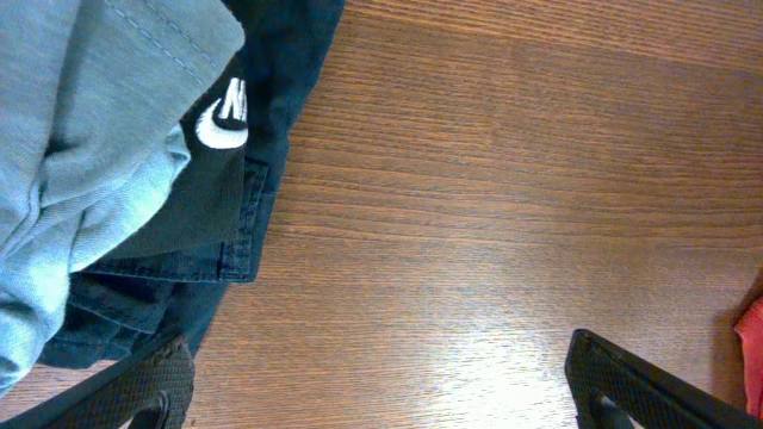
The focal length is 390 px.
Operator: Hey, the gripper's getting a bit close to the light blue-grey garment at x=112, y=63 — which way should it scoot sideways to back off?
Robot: Right
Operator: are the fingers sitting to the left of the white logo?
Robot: No
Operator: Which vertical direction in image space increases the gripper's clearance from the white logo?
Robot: Down
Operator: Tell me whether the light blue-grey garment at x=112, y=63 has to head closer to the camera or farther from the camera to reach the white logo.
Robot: Farther
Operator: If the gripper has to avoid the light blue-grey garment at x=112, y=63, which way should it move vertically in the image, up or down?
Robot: Down
